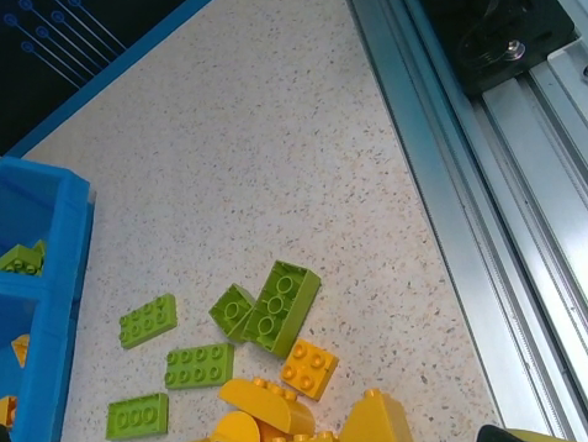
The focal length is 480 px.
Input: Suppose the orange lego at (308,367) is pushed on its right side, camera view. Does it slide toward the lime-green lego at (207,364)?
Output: Yes
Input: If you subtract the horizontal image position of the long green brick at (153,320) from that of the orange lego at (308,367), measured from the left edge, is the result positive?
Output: Yes
